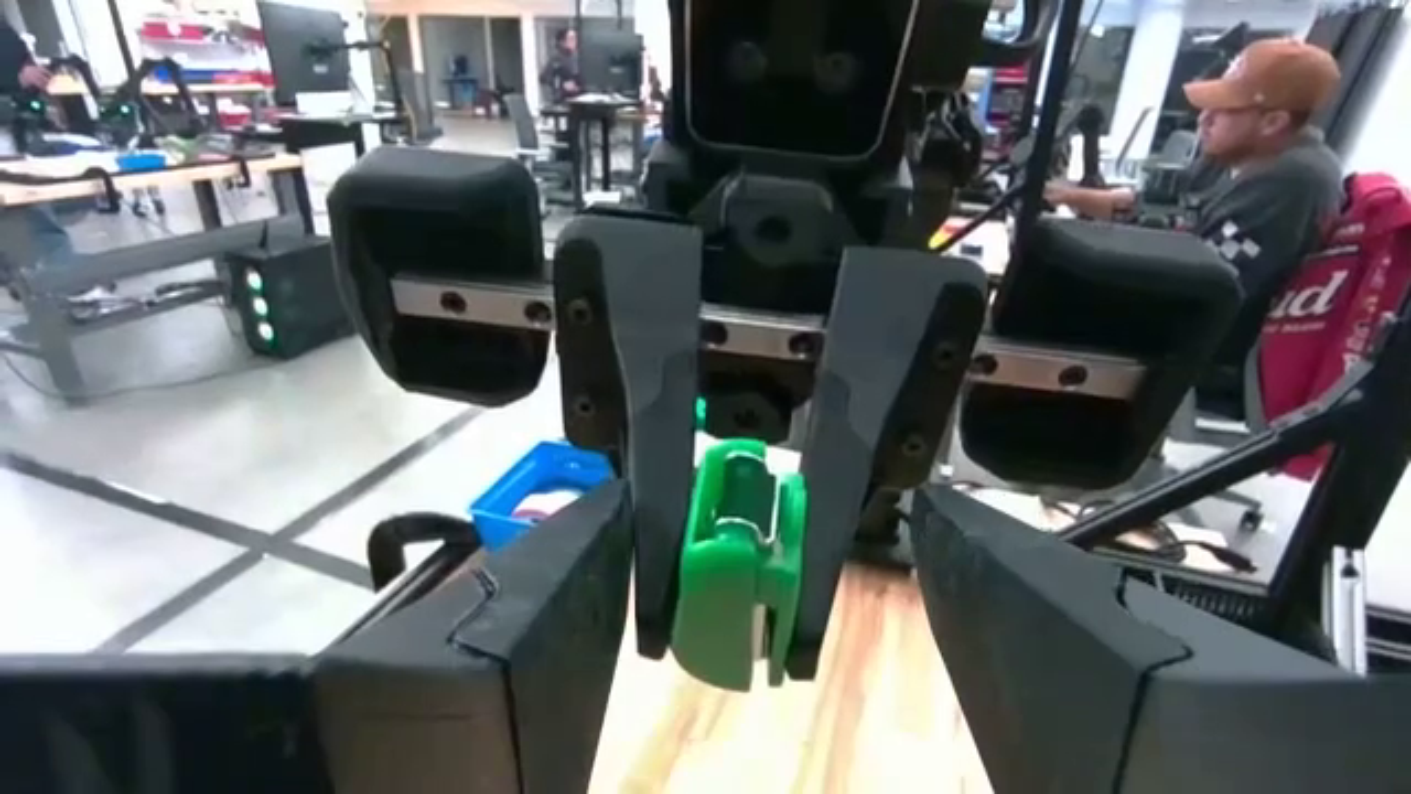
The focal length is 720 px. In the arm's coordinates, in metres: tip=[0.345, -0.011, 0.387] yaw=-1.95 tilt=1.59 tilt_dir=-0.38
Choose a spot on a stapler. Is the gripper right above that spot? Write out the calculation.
Stapler: pixel (735, 561)
Going straight down, the gripper lands at: (777, 528)
Error right in the image ≈ -0.007 m
Error up in the image ≈ -0.015 m
Image right, in the arm's axes = (cos(yaw), sin(yaw)) = (cos(-1.95), sin(-1.95)) = (-0.370, -0.929)
Image up, in the arm's axes = (-sin(yaw), cos(yaw)) = (0.929, -0.370)
Move = error right · image right + error up · image up = -0.007 · (-0.370, -0.929) + (-0.015) · (0.929, -0.370) = (-0.011, 0.012) m
Target = tip + move = (0.345, -0.011) + (-0.011, 0.012) = (0.334, 0.001) m
Length of the move = √((-0.011)² + 0.012²) = 0.016 m
Lined up (within 0.02 m)? 0.016 < 0.02, so yes
